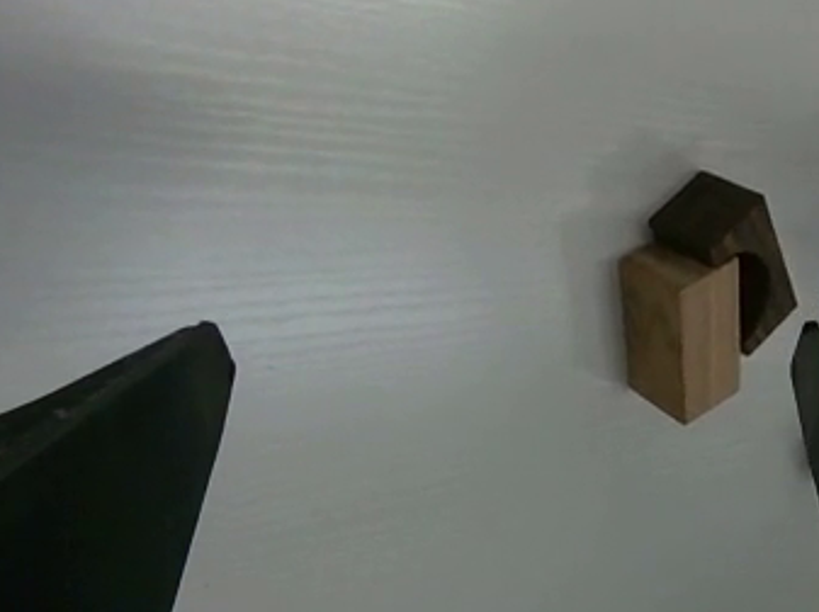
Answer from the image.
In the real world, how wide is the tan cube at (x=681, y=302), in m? I'd put it at 0.039 m.
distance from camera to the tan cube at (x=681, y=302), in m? Close to 0.316 m.
